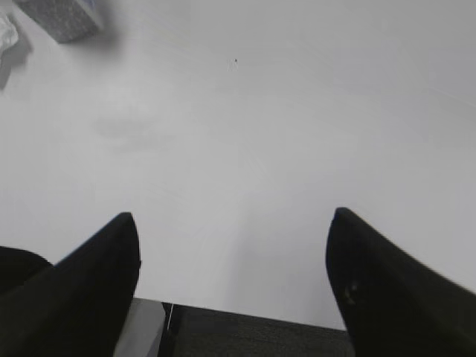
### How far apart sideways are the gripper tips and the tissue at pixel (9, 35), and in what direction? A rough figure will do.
Left: 18 centimeters

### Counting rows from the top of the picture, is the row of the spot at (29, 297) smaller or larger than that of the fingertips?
Larger

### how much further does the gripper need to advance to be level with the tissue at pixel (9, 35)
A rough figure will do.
~22 centimeters

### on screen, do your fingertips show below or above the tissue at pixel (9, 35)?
Below

